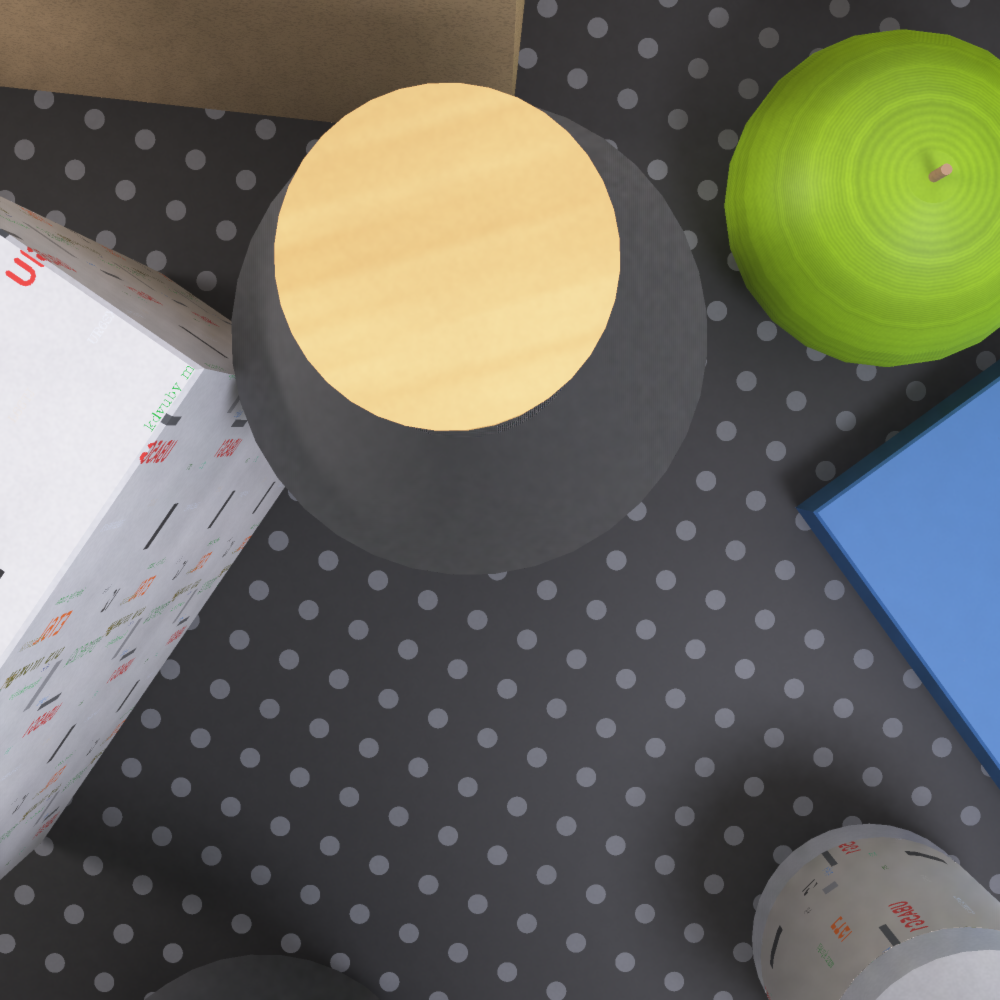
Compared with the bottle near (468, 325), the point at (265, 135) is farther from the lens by 29.8 centimeters.
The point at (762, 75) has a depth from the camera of 43.4 centimeters.
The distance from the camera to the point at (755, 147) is 38.2 centimeters.
